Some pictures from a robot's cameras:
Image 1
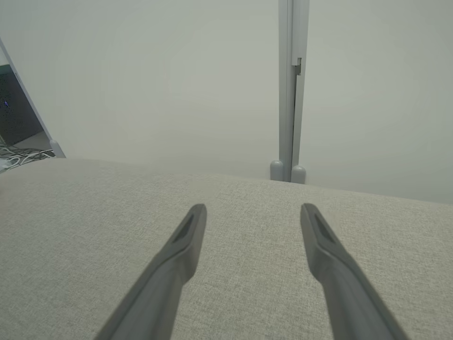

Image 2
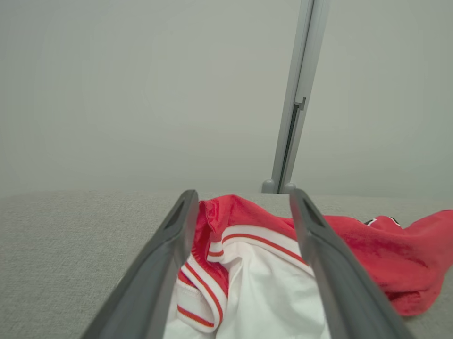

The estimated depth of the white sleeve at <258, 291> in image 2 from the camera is 18.3 centimeters.
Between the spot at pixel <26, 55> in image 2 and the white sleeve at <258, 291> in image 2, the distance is 76.2 centimeters.
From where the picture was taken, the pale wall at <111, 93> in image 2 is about 64.0 centimeters away.
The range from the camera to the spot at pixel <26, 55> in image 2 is 59.9 centimeters.
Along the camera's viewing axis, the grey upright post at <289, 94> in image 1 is 57.7 centimeters out.
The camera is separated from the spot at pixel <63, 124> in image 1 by 100.9 centimeters.
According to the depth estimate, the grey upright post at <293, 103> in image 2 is 64.9 centimeters from the camera.
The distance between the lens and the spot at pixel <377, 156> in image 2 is 69.2 centimeters.
